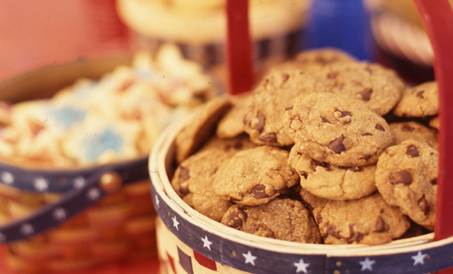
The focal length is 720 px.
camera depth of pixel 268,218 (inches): 18.3
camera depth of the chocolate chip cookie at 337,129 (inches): 18.0
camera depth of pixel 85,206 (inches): 23.4
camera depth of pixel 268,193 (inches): 18.1
